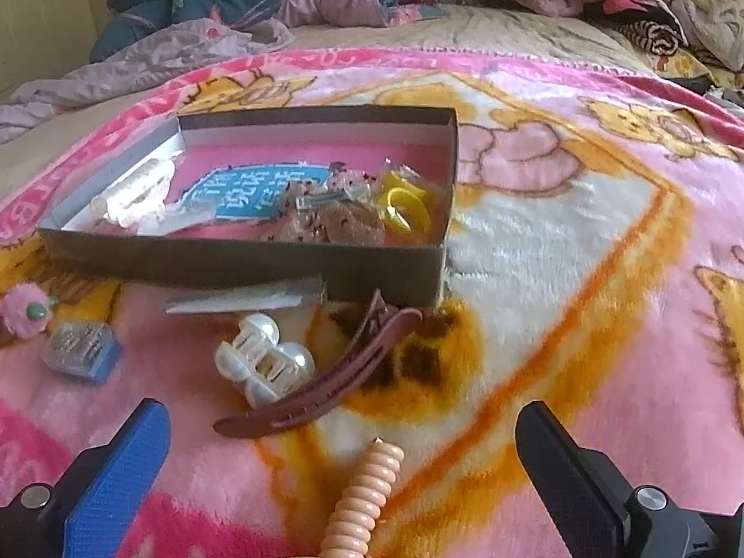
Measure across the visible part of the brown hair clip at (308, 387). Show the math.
Real size ≈ 9.6 cm
Edge pixels: (246, 438), (406, 308)
Size in pixels = √((406 - 246)² + (438 - 308)²) = 206 px
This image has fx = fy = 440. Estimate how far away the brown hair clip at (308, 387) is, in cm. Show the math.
Depth = focal length × real size / size in pixels = 440 × 9.6 / 206 = 20.5 cm
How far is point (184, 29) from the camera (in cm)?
93.5
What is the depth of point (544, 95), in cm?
50.6
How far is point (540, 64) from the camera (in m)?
0.64
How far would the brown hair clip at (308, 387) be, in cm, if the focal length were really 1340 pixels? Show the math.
Depth = focal length × real size / size in pixels = 1340 × 9.6 / 206 = 62.4 cm
